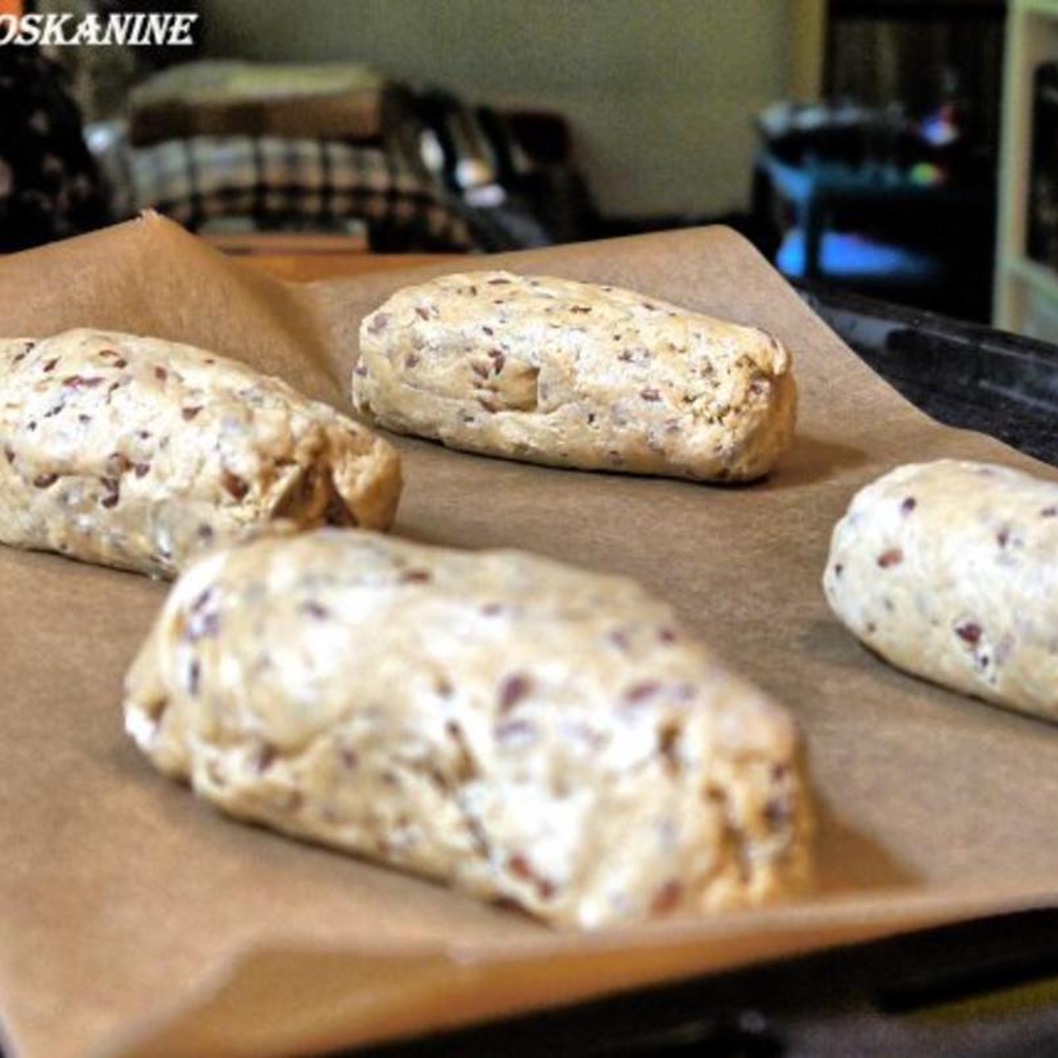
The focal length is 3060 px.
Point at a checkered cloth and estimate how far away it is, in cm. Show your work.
Location: (295, 190)
Opposite edges: (125, 163), (462, 217)
Apparent span = sqrt((462 - 125)^2 + (217 - 163)^2) = 341 px
True span: about 33.0 cm
Depth = focal length * true span / apparent span = 3060 * 33.0 / 341 = 296.1 cm
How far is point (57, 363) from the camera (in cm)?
189.6
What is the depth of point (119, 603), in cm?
181.3
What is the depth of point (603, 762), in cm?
145.7
